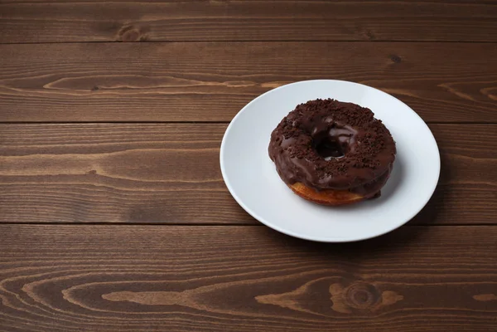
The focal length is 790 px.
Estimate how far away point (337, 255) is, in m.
0.560
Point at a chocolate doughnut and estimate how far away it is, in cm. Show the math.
Position in the image: (333, 152)
Edge pixels: (272, 140), (393, 163)
Size in the image = sqrt((393 - 272)^2 + (163 - 140)^2) = 123 px
Actual size: about 8.9 cm
Distance from the camera = focal length * actual size / size in the image = 790 * 8.9 / 123 = 57.2 cm
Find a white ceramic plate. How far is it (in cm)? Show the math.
Position in the image: (311, 216)
Edge pixels: (220, 158), (439, 173)
Size in the image = sqrt((439 - 220)^2 + (173 - 158)^2) = 220 px
Actual size: about 16.4 cm
Distance from the camera = focal length * actual size / size in the image = 790 * 16.4 / 220 = 58.9 cm
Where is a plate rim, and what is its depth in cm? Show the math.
Position in the image: (307, 236)
Edge pixels: (219, 160), (438, 177)
Size in the image = sqrt((438 - 219)^2 + (177 - 160)^2) = 220 px
Actual size: about 15.8 cm
Distance from the camera = focal length * actual size / size in the image = 790 * 15.8 / 220 = 56.7 cm
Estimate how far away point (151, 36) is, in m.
0.745
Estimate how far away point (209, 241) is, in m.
0.573
